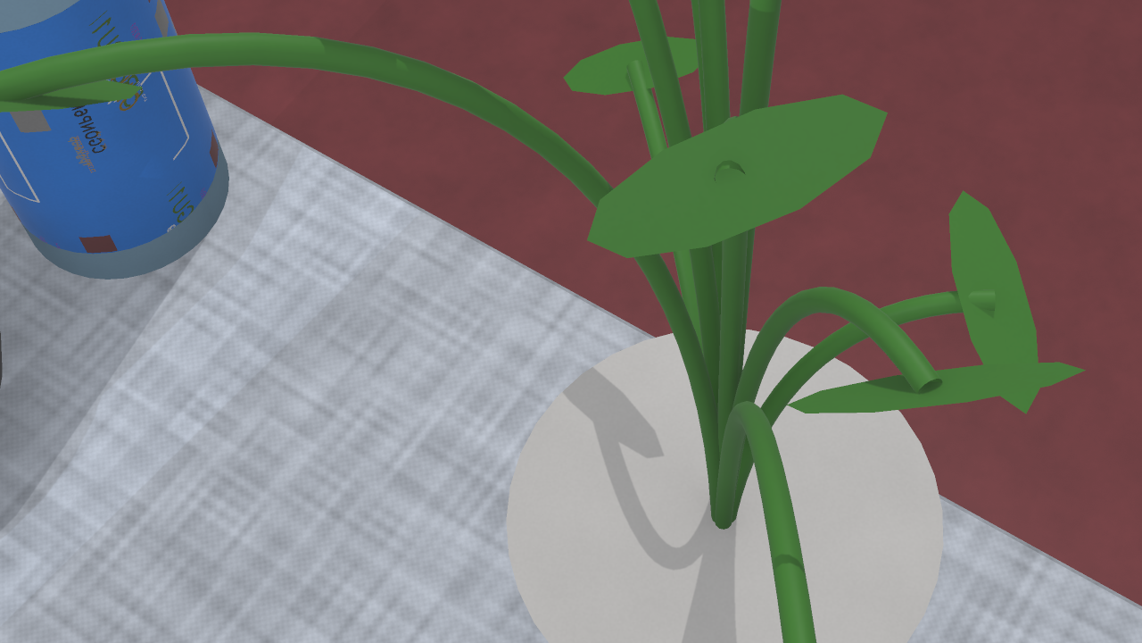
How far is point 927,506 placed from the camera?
382 millimetres

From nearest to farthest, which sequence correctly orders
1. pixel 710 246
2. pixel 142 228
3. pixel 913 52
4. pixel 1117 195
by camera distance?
1. pixel 710 246
2. pixel 142 228
3. pixel 1117 195
4. pixel 913 52

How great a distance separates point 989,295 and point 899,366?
0.072 m

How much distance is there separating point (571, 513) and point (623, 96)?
1.361 metres

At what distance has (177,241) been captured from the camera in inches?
20.91

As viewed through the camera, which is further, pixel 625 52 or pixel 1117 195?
pixel 1117 195

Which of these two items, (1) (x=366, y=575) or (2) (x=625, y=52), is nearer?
(2) (x=625, y=52)

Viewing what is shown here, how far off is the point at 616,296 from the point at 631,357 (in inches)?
46.85

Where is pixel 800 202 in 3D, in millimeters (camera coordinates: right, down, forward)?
(28, -14, 203)

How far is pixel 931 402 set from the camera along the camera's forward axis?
0.225 metres

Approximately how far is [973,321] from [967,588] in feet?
0.619

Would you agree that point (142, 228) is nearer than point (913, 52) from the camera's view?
Yes

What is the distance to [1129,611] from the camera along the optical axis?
460 mm

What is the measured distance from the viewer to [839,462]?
0.389m

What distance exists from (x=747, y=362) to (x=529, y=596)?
9.9 centimetres

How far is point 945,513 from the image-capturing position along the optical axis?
1.567 ft

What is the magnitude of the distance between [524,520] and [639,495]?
0.089 ft

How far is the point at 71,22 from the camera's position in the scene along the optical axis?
441mm

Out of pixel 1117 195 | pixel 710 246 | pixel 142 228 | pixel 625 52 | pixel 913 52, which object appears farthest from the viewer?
pixel 913 52

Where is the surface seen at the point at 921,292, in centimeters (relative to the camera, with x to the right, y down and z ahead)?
(32.9, -2.7, 157.9)

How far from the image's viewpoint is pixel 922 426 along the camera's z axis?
59.34 inches

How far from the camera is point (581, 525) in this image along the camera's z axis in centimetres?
38.5

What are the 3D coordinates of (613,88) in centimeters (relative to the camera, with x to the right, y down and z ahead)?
(0.9, -5.2, 37.4)
